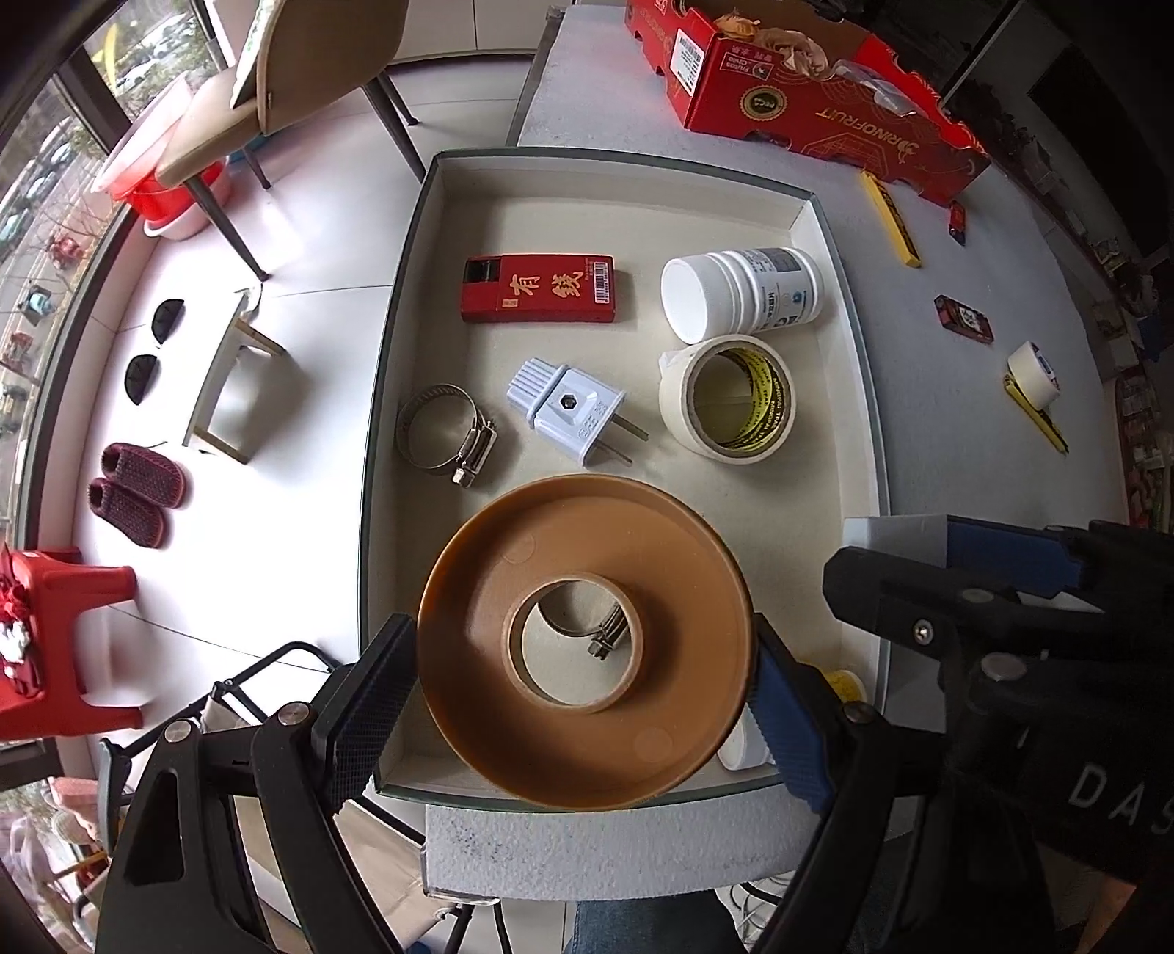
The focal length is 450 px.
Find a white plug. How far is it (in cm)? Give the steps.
Pixel: (564, 402)
Edge pixels: (555, 443), (601, 381)
Size in the image = √((601 - 555)² + (443 - 381)²) = 77 px
Real size ≈ 3.0 cm
Depth = focal length × real size / size in the image = 450 × 3.0 / 77 = 17.5 cm
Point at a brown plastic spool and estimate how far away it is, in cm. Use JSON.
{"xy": [621, 750], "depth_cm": 9.6}
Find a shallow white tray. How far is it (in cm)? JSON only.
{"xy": [637, 210], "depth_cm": 20.6}
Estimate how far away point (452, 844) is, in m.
0.15
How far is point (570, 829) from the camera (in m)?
0.16
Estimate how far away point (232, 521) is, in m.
0.67
